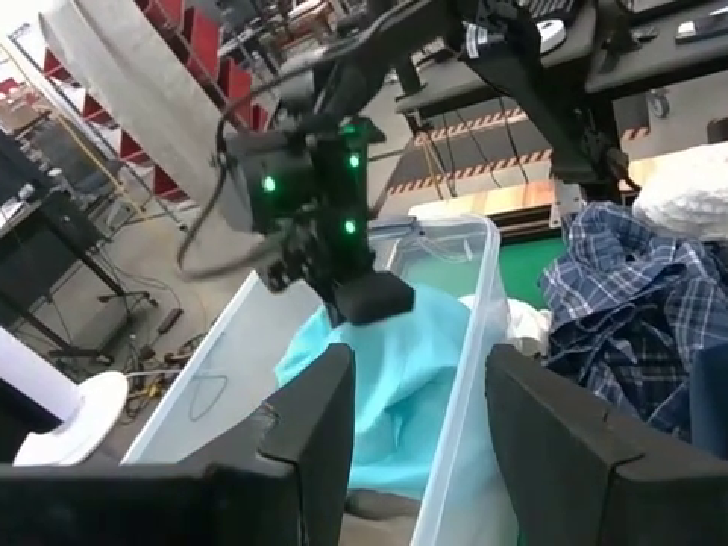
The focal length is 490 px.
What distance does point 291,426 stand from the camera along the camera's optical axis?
66mm

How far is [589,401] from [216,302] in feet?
10.550

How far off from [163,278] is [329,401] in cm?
400.9

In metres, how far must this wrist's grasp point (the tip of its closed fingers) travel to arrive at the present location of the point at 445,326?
0.378

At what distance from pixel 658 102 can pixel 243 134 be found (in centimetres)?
275.5

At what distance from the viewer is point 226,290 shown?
3188mm

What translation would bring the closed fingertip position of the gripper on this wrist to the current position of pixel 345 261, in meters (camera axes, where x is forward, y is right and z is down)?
(0.303, -0.029, -0.030)

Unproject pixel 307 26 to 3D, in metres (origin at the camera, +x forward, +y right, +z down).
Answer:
(5.007, -0.577, -2.502)

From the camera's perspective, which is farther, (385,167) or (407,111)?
(385,167)

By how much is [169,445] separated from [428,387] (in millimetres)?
278

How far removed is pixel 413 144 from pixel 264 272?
10.485 feet

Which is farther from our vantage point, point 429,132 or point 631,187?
point 429,132

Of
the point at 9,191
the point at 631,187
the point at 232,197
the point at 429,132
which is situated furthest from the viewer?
the point at 9,191

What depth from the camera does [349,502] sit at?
463 mm

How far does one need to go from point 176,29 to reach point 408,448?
314.2cm

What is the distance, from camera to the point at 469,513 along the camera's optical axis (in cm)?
36.2

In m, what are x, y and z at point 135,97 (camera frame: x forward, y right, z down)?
(3.161, -1.455, -1.117)

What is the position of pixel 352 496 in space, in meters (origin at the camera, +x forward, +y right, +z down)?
(0.465, -0.011, 0.213)

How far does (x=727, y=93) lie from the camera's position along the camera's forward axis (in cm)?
227.9

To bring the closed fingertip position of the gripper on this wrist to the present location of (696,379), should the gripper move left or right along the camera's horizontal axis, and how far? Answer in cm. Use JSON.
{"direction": "right", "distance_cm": 27.1}

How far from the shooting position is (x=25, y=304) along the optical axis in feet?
10.392

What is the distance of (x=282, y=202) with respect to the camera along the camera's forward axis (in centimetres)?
38.8

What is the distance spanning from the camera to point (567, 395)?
7.8cm

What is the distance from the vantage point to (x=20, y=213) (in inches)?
110.53

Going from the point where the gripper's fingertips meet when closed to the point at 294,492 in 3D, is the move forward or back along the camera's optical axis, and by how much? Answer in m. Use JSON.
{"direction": "back", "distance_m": 0.056}

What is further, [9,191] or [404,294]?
[9,191]

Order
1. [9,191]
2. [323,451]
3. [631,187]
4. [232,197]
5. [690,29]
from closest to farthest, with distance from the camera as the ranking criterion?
[323,451]
[232,197]
[631,187]
[690,29]
[9,191]
